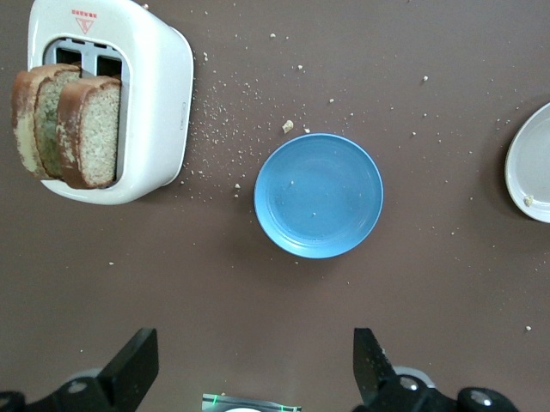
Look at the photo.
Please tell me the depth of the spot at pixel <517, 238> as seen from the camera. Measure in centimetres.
54.9 cm.

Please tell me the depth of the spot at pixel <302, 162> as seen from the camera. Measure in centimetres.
51.2 cm.

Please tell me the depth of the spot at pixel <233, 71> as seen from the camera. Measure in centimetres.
48.4 cm.

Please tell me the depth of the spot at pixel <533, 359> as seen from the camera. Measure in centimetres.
61.4 cm.

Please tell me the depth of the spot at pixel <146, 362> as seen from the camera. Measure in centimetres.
13.8 cm.

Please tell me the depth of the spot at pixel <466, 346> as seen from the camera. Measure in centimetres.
60.9 cm.

